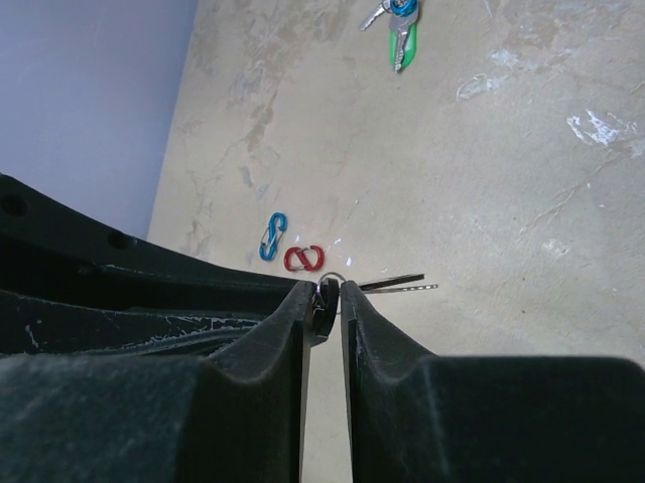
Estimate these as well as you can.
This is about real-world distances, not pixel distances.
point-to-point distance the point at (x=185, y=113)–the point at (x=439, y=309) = 20.5 inches
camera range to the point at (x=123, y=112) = 24.9 inches
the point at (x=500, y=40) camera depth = 9.3 inches
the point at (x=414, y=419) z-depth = 1.5 inches
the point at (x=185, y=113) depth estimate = 23.9 inches
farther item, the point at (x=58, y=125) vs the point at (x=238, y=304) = The point at (x=58, y=125)
